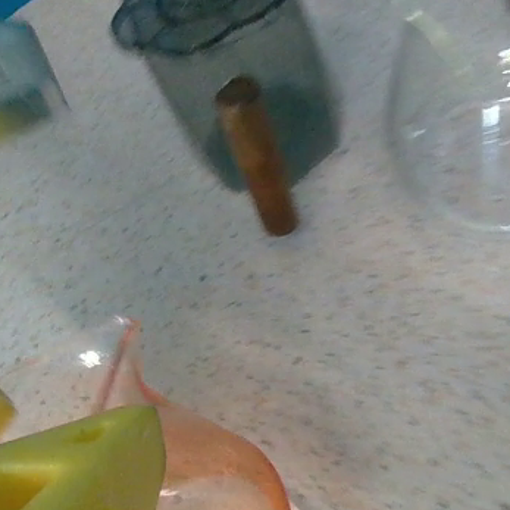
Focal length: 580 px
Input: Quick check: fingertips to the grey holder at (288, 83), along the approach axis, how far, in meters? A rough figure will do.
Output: 0.22
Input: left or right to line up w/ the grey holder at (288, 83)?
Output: left
